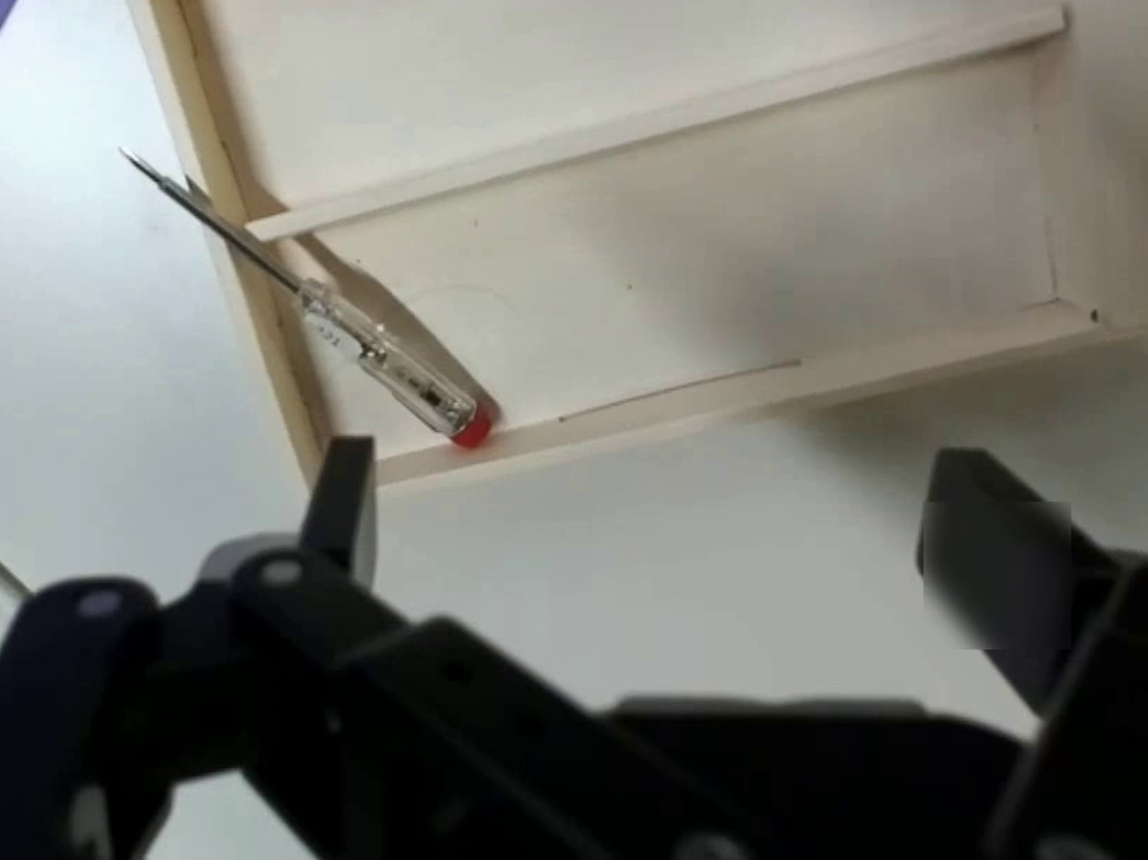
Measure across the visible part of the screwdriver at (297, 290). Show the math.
Real span ≈ 14.0 cm
Endpoints: (120, 150), (484, 438)
Span in pixels = √((484 - 120)² + (438 - 150)²) = 464 px
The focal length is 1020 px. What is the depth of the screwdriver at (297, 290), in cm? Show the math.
Distance = focal length × real span / span in pixels = 1020 × 14.0 / 464 = 30.8 cm
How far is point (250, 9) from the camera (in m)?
0.309
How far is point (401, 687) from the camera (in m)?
0.089
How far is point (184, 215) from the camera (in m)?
0.328
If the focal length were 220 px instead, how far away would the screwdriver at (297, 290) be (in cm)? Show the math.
Distance = focal length × real span / span in pixels = 220 × 14.0 / 464 = 6.6 cm
